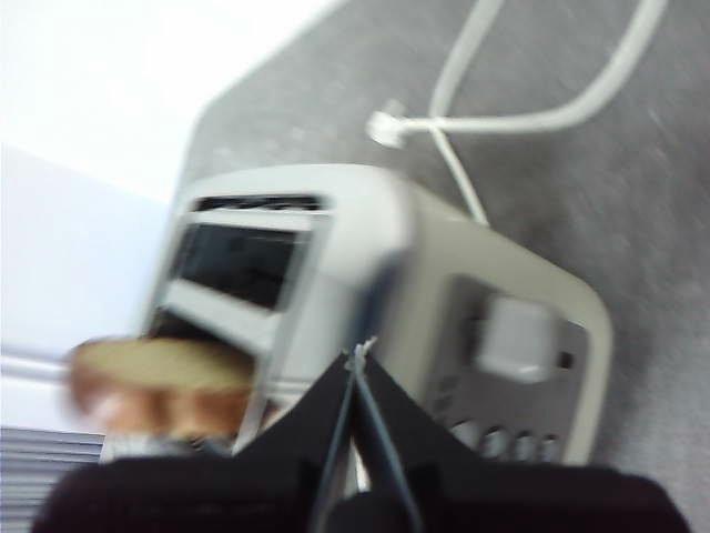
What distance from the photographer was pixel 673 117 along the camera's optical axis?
293 millimetres

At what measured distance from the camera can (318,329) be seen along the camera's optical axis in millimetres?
185

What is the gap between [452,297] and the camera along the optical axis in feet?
0.59

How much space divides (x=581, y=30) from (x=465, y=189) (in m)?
0.14

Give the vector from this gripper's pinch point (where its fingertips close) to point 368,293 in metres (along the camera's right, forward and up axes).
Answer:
(0.002, 0.039, 0.016)

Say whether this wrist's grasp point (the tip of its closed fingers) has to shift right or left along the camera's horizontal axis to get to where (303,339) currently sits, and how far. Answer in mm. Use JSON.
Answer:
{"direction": "left", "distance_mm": 23}

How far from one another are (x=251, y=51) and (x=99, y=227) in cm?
56.3

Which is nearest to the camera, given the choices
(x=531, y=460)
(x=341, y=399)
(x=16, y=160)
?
(x=341, y=399)

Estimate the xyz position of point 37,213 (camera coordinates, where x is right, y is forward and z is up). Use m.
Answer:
(-0.684, 1.053, 0.107)

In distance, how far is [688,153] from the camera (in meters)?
0.28

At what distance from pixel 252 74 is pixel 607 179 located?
71.2 centimetres

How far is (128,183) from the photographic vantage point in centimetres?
114.0

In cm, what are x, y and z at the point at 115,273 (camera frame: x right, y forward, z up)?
(-57.7, 117.0, -2.1)

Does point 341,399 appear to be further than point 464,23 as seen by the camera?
No

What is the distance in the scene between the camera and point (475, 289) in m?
0.19

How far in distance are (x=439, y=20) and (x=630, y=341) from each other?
36.8cm

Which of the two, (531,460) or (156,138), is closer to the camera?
(531,460)

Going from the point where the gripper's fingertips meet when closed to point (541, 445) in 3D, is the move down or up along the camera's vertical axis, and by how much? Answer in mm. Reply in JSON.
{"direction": "down", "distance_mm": 54}

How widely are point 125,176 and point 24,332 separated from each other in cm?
42.2

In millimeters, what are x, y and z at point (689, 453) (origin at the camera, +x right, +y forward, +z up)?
(156, 240, -91)

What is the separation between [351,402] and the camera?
10.9 centimetres

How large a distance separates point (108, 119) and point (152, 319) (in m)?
0.82

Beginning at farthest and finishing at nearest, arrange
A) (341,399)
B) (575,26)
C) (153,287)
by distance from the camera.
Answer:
(575,26), (153,287), (341,399)

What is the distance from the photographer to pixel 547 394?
0.22 metres

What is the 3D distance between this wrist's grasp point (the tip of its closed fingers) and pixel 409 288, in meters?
0.04

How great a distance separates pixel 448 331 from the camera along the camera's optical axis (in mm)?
179

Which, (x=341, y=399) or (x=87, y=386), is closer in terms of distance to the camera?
(x=341, y=399)
